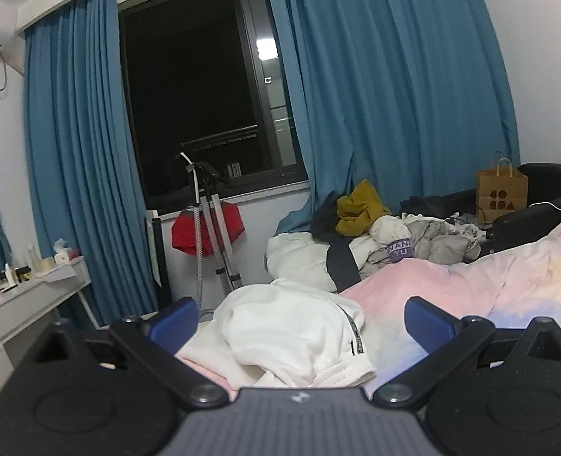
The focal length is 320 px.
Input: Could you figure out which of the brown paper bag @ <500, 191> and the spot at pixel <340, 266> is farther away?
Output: brown paper bag @ <500, 191>
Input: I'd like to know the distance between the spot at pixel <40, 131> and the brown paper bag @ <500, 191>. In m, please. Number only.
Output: 2.60
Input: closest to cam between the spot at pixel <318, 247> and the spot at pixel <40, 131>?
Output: spot at pixel <318, 247>
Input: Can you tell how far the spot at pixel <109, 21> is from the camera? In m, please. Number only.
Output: 1.47
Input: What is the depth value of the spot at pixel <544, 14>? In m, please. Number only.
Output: 1.00
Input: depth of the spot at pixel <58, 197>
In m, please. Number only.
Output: 1.56
